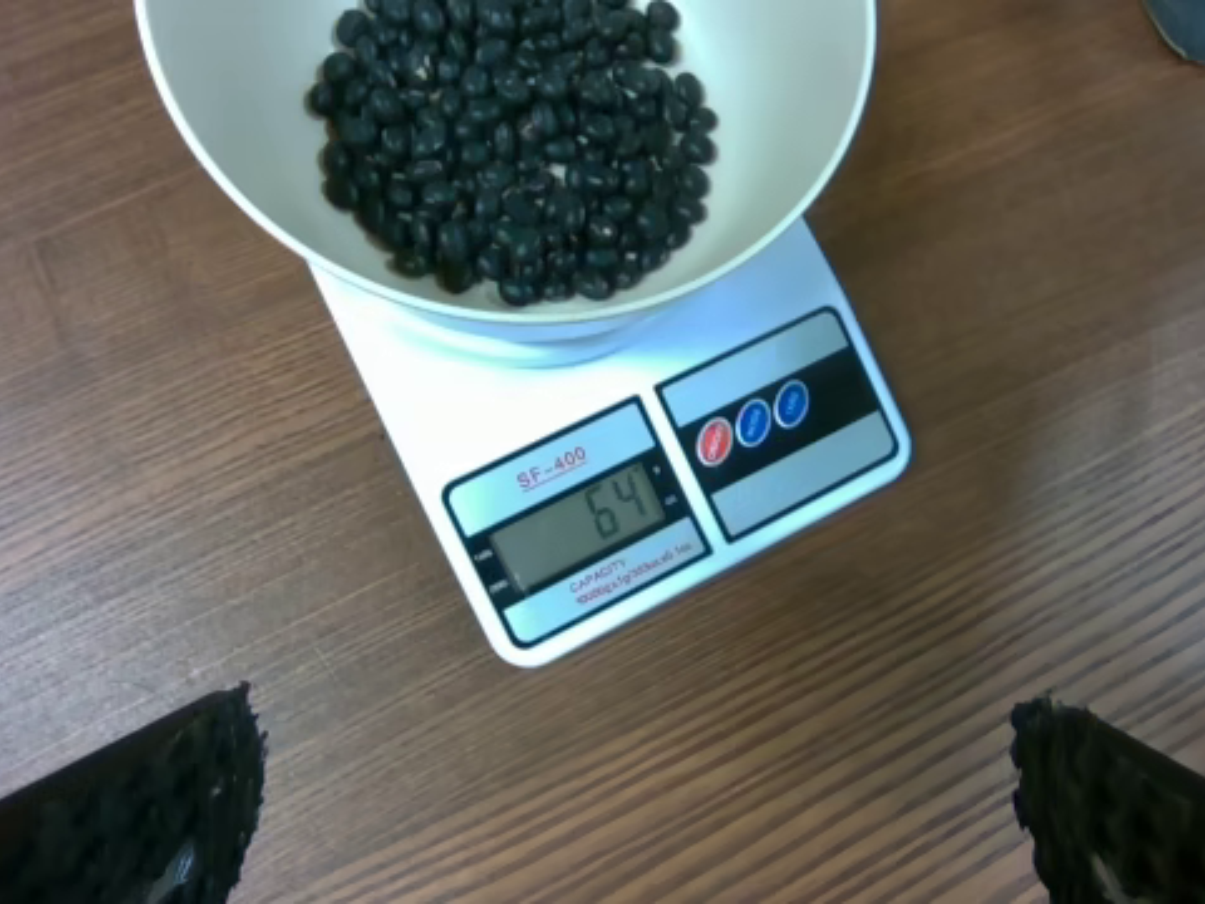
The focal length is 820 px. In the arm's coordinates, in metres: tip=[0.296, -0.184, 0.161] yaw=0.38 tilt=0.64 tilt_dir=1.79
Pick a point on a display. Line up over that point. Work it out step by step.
Display: pixel (601, 513)
Where the gripper would land: (590, 651)
Gap right in the image ≈ 0.001 m
Gap up in the image ≈ 0.043 m
Image right, in the arm's axes = (cos(yaw), sin(yaw)) = (cos(0.38), sin(0.38)) = (0.929, 0.371)
Image up, in the arm's axes = (-sin(yaw), cos(yaw)) = (-0.371, 0.929)
Move = gap right × image right + gap up × image up = 0.001 × (0.929, 0.371) + 0.043 × (-0.371, 0.929) = (-0.015, 0.040) m
New position = tip + move = (0.296, -0.184) + (-0.015, 0.040) = (0.281, -0.144) m
Distance to move = √((-0.015)² + 0.040²) = 0.043 m
Lined up to begin with (within 0.02 m)? 0.043 ≥ 0.02, so no
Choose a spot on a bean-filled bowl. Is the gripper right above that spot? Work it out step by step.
Bean-filled bowl: pixel (523, 161)
Where the gripper would land: (590, 651)
Gap right in the image ≈ -0.025 m
Gap up in the image ≈ 0.142 m
Image right, in the arm's axes = (cos(yaw), sin(yaw)) = (cos(0.38), sin(0.38)) = (0.929, 0.371)
Image up, in the arm's axes = (-sin(yaw), cos(yaw)) = (-0.371, 0.929)
Move = gap right × image right + gap up × image up = -0.025 × (0.929, 0.371) + 0.142 × (-0.371, 0.929) = (-0.076, 0.123) m
New position = tip + move = (0.296, -0.184) + (-0.076, 0.123) = (0.220, -0.061) m
Distance to move = √((-0.076)² + 0.123²) = 0.145 m
Lined up (within 0.02 m)? 0.145 ≥ 0.02, so no
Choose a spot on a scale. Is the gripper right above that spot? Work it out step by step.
Scale: pixel (618, 468)
Where the gripper would land: (590, 651)
Gap right in the image ≈ 0.006 m
Gap up in the image ≈ 0.057 m
Image right, in the arm's axes = (cos(yaw), sin(yaw)) = (cos(0.38), sin(0.38)) = (0.929, 0.371)
Image up, in the arm's axes = (-sin(yaw), cos(yaw)) = (-0.371, 0.929)
Move = gap right × image right + gap up × image up = 0.006 × (0.929, 0.371) + 0.057 × (-0.371, 0.929) = (-0.016, 0.055) m
New position = tip + move = (0.296, -0.184) + (-0.016, 0.055) = (0.280, -0.129) m
Distance to move = √((-0.016)² + 0.055²) = 0.057 m
Lined up (within 0.02 m)? 0.057 ≥ 0.02, so no
